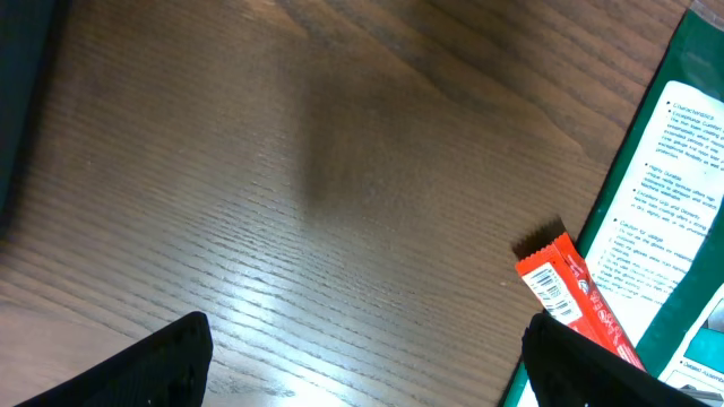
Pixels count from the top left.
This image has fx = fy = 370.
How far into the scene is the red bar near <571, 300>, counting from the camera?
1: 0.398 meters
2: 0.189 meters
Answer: 2
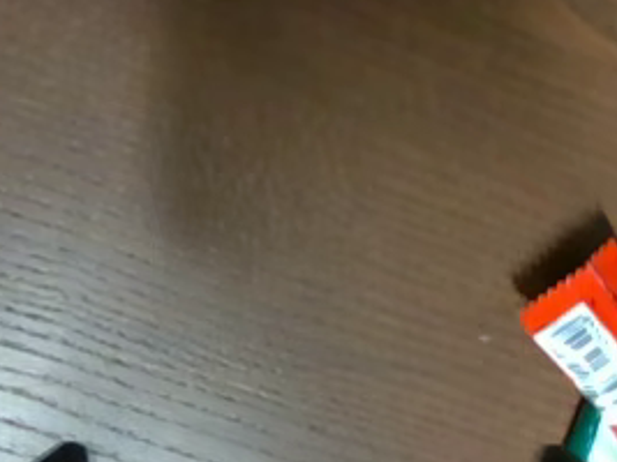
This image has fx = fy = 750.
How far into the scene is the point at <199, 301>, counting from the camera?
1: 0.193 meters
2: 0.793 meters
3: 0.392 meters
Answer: 1
